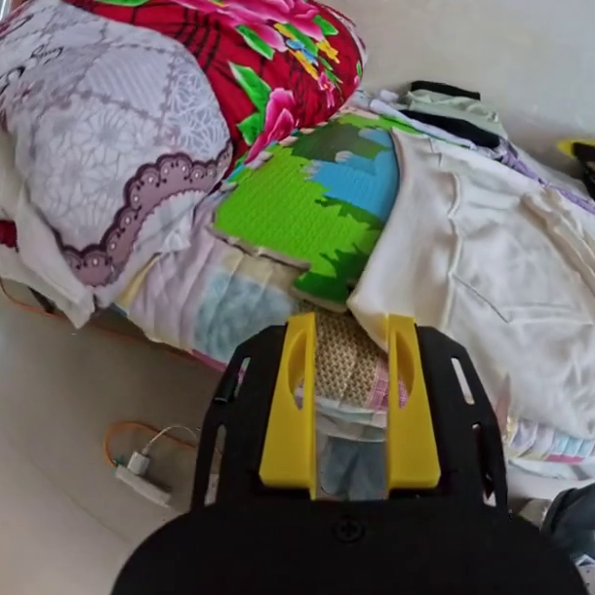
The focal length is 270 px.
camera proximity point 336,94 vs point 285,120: point 285,120
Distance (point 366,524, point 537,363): 28.0cm
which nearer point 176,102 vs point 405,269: point 176,102
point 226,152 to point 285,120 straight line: 12.6cm
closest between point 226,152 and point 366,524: point 366,524
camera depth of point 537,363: 20.2cm
